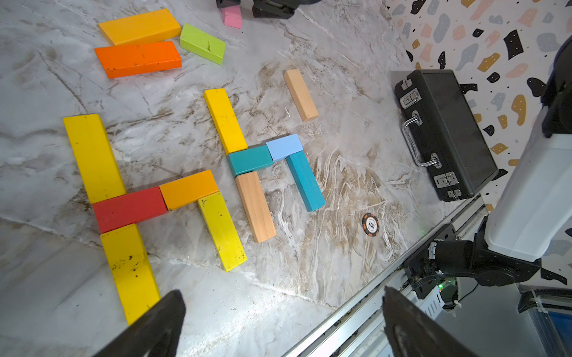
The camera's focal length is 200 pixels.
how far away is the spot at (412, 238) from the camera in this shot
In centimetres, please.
Estimated at 41.4 cm.

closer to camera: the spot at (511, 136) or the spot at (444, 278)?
The spot at (444, 278) is closer to the camera.

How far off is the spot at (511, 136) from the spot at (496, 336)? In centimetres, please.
It comes to 45.0 cm.

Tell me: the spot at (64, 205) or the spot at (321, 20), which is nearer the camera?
The spot at (64, 205) is nearer.

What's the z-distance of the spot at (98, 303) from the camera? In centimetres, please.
It's 19.6 cm away.

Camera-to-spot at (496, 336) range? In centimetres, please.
Looks like 45.4 cm.

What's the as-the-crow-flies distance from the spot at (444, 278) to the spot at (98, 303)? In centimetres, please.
About 57.3 cm apart.

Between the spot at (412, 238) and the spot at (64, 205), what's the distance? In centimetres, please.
The distance is about 53.9 cm.

